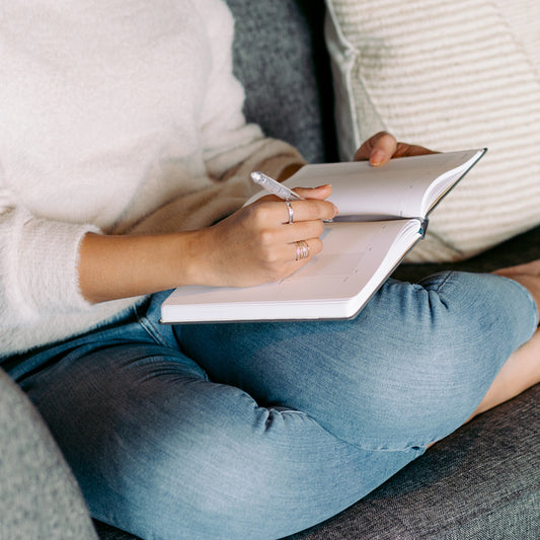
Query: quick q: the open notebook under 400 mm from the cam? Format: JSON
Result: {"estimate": false}
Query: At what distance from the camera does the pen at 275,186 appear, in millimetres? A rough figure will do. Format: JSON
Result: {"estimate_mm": 899}
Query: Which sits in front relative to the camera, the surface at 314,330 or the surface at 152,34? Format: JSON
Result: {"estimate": "surface at 314,330"}
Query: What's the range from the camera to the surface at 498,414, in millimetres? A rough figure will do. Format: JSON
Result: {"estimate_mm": 1017}
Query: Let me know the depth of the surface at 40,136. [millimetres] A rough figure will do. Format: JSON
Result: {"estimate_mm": 1010}
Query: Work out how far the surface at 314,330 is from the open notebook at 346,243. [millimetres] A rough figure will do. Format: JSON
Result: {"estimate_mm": 95}
